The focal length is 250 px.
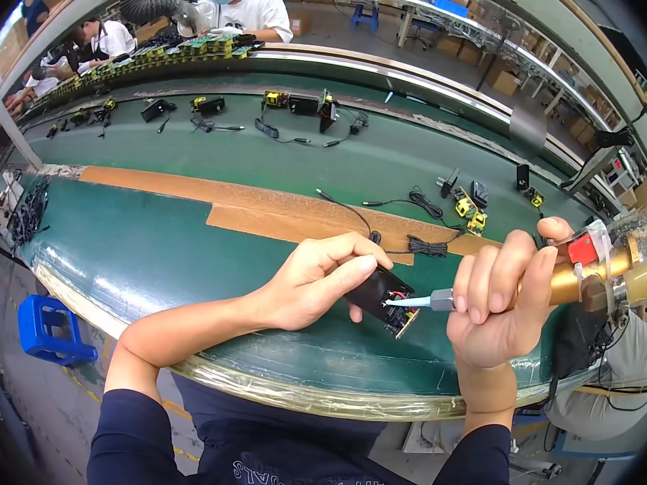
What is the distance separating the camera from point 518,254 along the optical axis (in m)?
0.113

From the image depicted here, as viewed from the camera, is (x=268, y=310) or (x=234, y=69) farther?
(x=234, y=69)

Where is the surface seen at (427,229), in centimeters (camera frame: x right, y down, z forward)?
(18.7, -2.3, 41.9)

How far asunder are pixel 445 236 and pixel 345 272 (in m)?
0.292

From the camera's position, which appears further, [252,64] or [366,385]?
[252,64]

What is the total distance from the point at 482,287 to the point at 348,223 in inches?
11.41

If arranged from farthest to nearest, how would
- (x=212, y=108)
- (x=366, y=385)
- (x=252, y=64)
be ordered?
(x=252, y=64), (x=212, y=108), (x=366, y=385)

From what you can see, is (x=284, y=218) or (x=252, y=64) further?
(x=252, y=64)

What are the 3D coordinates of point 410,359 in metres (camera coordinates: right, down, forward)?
(0.132, 0.177, 0.330)

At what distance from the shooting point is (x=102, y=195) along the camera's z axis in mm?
400

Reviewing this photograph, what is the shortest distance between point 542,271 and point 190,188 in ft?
1.657

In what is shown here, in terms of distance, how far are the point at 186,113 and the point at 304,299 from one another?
0.598 meters

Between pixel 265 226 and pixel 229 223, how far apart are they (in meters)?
0.065

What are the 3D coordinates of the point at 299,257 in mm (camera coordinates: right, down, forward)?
(-20, 12, 208)

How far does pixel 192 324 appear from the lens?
0.728ft

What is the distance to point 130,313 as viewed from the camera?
0.312 m

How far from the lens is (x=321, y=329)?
0.341m

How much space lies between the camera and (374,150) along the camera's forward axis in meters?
0.493

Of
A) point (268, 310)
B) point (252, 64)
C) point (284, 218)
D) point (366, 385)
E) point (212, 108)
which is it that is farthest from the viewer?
point (252, 64)

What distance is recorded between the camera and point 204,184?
0.423 meters

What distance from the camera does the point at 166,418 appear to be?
178 millimetres

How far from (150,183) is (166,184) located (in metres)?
0.046

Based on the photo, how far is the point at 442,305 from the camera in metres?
0.178
